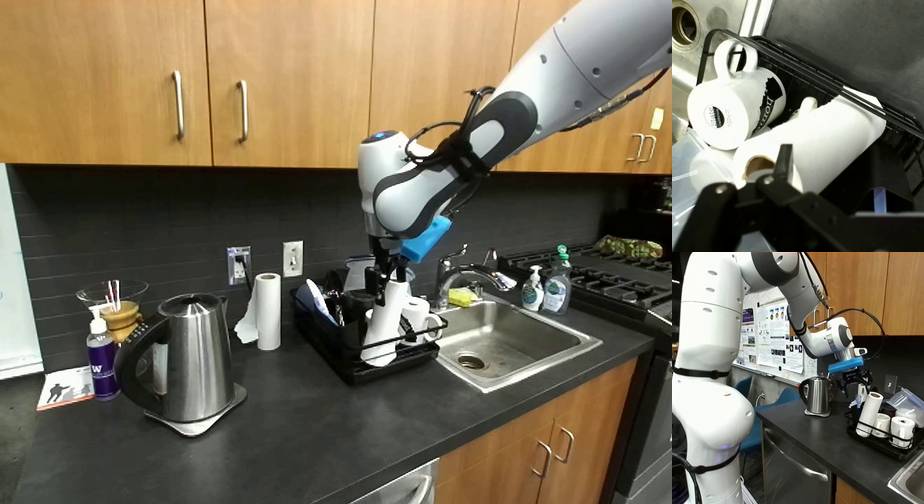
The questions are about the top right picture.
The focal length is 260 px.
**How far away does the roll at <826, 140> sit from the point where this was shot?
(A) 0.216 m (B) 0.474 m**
A

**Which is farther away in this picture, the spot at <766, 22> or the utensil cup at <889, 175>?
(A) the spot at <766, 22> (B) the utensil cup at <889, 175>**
A

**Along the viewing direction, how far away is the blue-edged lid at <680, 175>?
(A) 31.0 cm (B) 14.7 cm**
A

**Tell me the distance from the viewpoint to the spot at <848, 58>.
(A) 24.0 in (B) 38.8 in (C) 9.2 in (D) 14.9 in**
D

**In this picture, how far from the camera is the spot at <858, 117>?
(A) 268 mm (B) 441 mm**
A

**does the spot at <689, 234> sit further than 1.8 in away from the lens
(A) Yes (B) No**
A

